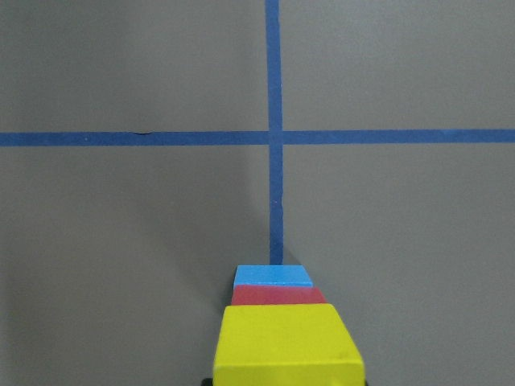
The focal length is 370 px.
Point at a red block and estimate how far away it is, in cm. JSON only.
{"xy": [245, 295], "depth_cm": 20.2}
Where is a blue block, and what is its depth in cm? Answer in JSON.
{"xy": [251, 275], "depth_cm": 24.3}
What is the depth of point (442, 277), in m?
0.274
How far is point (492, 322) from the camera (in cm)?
27.5
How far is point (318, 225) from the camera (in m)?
0.272
